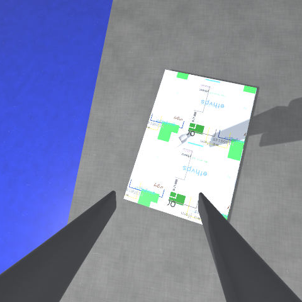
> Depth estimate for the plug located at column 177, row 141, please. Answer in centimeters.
About 24.2 cm from the camera.
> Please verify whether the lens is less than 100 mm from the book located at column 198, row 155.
no
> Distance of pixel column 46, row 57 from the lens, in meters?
I'd say 1.352 m.
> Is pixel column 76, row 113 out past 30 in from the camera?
yes
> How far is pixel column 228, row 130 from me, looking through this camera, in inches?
That's 9.5 in.
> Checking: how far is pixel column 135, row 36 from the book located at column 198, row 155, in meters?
They're about 0.269 m apart.
